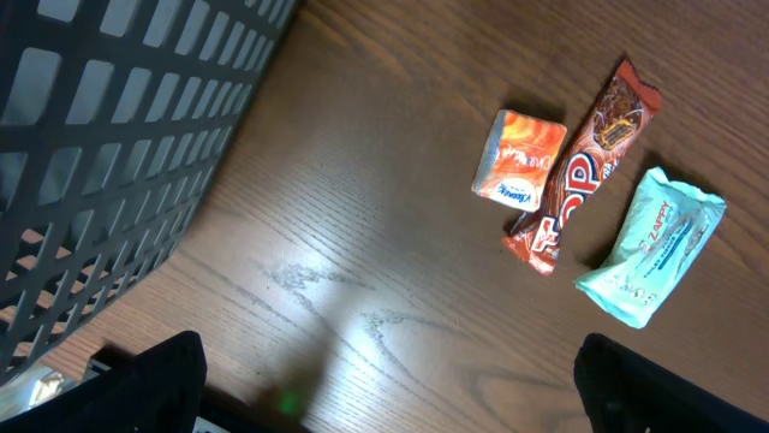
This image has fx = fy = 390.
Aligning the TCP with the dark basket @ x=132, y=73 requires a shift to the left.
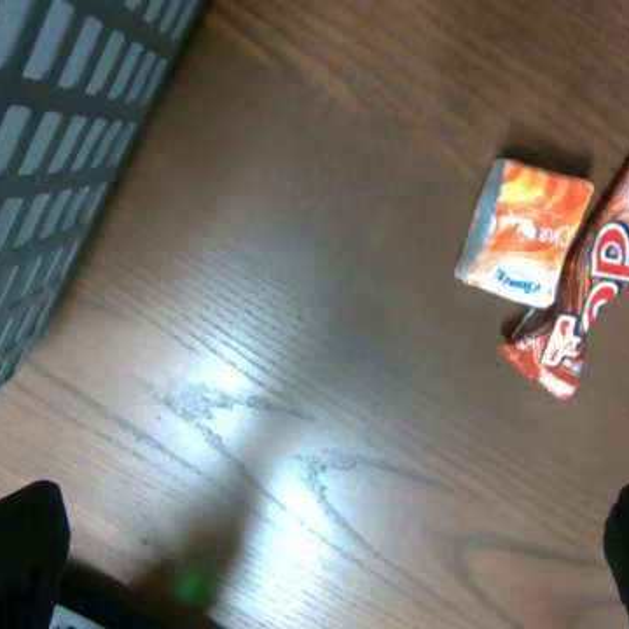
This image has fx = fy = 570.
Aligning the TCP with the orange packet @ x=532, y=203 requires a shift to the right.
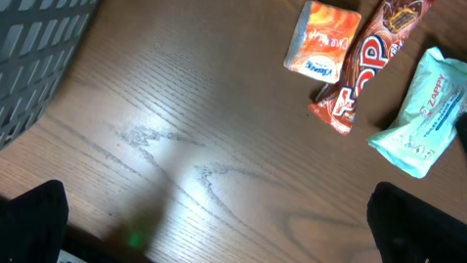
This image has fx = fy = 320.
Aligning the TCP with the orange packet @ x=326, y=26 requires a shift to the right.
